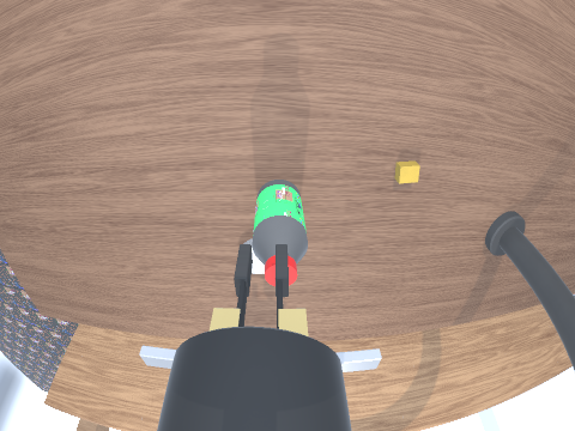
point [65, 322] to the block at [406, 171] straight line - 285.0 centimetres
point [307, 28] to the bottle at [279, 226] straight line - 21.8 centimetres
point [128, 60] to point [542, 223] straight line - 75.9 centimetres
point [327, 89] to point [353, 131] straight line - 6.1 centimetres
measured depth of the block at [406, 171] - 34.5 centimetres
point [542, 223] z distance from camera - 42.9 centimetres
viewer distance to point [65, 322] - 191.0 centimetres
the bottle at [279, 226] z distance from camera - 27.8 centimetres
